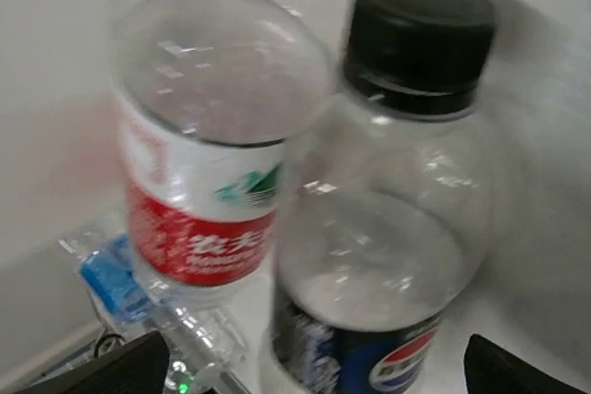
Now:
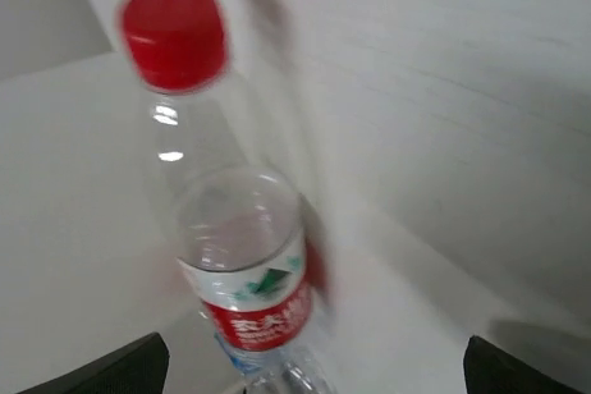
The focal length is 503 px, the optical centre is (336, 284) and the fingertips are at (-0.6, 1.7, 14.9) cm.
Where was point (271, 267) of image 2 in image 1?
[284, 159]
